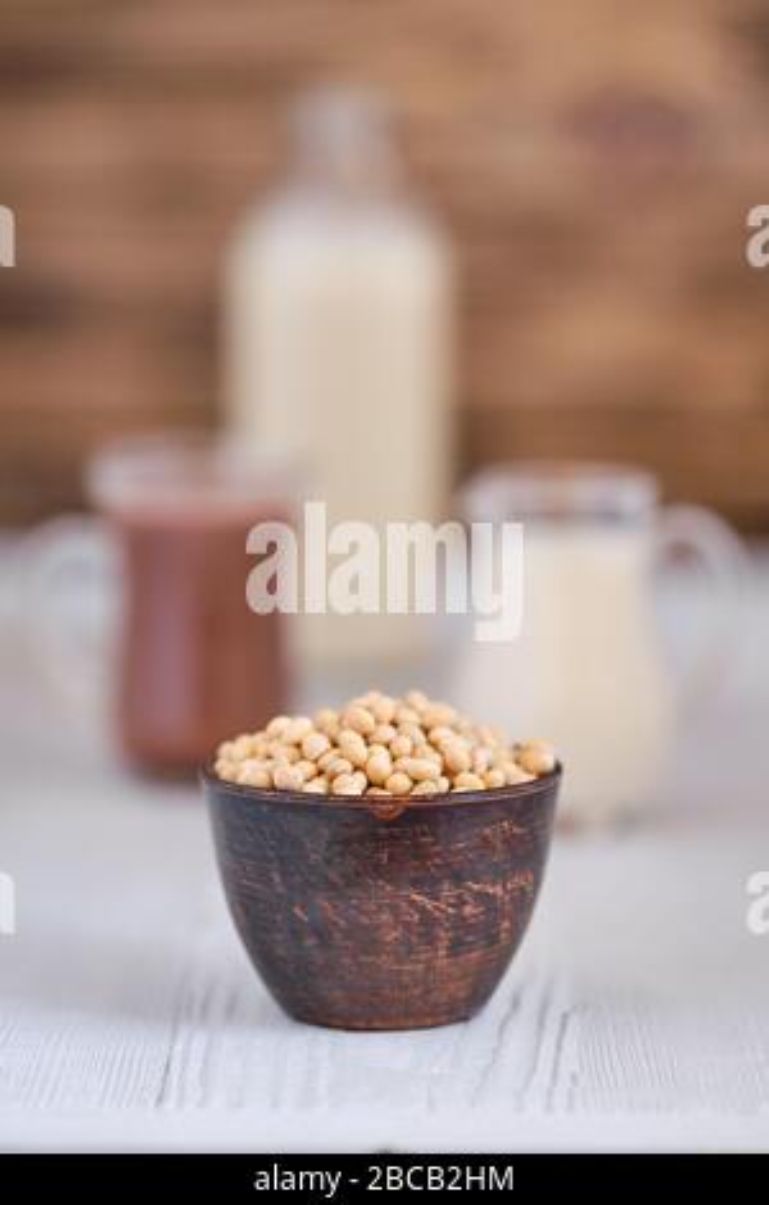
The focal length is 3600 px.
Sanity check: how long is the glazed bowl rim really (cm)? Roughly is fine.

around 10 cm

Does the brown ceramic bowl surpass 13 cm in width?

no

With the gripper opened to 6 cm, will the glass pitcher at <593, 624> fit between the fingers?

no

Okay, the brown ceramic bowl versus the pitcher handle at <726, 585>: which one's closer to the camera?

the brown ceramic bowl

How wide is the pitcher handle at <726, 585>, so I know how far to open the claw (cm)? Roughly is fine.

around 3 cm

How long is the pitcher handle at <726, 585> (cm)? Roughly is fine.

around 7 cm

